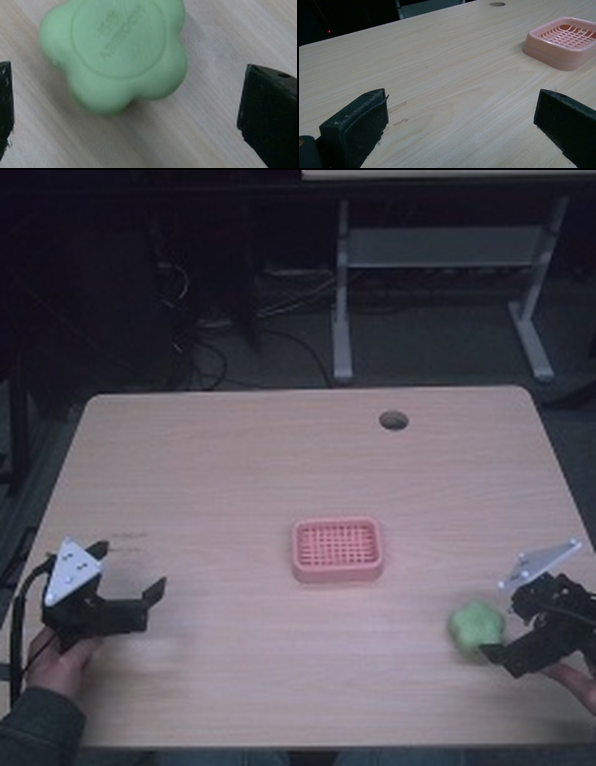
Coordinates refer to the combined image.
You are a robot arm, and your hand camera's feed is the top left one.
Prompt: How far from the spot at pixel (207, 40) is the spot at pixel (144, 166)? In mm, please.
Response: 73 millimeters

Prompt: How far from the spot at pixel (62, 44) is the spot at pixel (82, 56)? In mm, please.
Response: 10 millimeters

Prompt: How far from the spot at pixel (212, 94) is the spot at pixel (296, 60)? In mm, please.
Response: 50 millimeters

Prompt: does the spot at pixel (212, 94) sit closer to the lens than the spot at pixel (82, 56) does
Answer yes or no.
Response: no

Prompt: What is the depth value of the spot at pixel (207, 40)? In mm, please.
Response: 165 millimeters

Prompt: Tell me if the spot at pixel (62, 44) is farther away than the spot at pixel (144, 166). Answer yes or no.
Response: no

